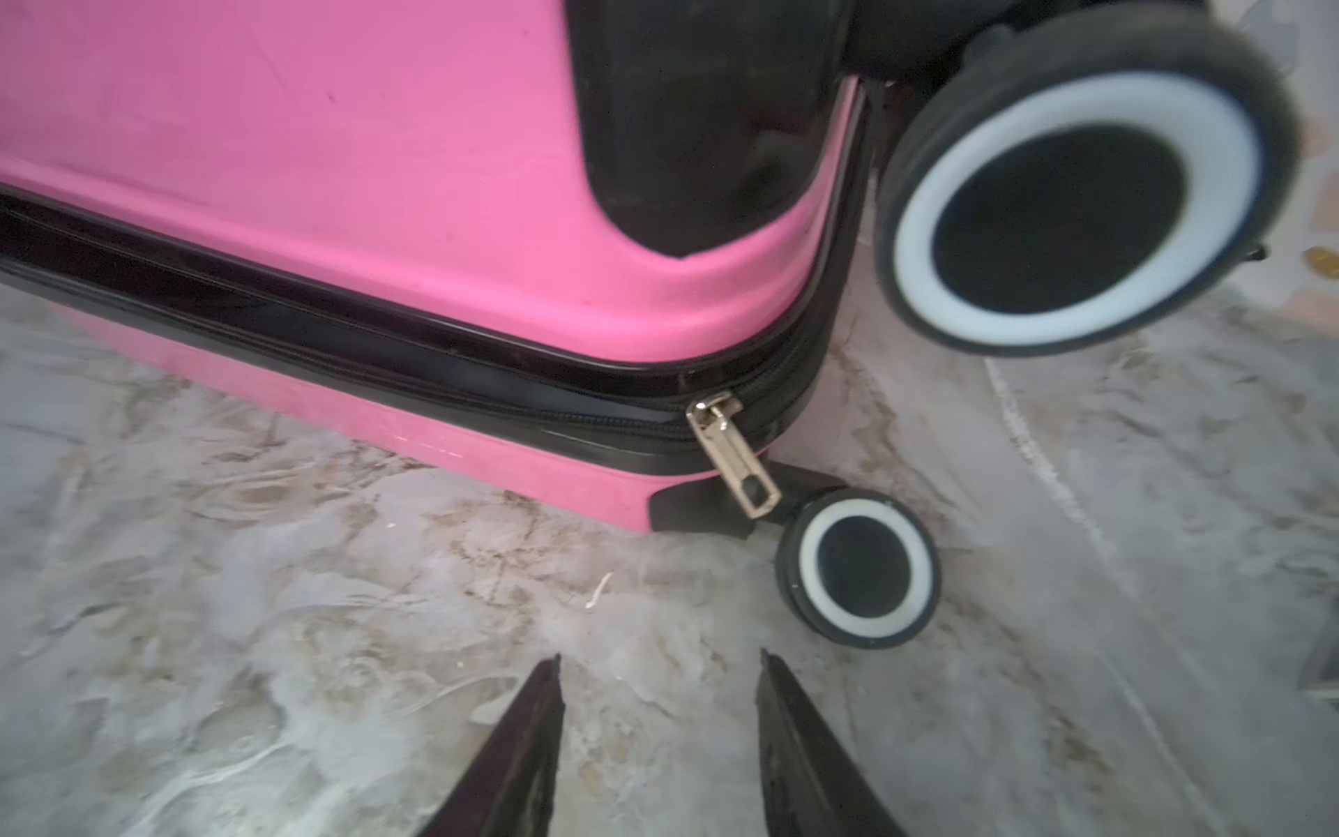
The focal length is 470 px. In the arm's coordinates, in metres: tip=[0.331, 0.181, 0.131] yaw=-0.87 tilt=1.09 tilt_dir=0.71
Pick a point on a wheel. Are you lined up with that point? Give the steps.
Wheel: at (858, 562)
Spot straight below the gripper: (662, 734)
Error right in the picture ≈ 0.074 m
Error up in the picture ≈ 0.049 m
Picture right, in the arm's axes = (cos(yaw), sin(yaw)) = (cos(-0.87), sin(-0.87)) = (0.645, -0.764)
Picture up, in the arm's axes = (-sin(yaw), cos(yaw)) = (0.764, 0.645)
Move = error right × picture right + error up × picture up = 0.074 × (0.645, -0.764) + 0.049 × (0.764, 0.645) = (0.085, -0.025) m
Target = tip + move = (0.331, 0.181) + (0.085, -0.025) = (0.416, 0.156) m
Length of the move = √(0.085² + (-0.025)²) = 0.089 m
Lined up (within 0.02 m)? 0.089 ≥ 0.02, so no
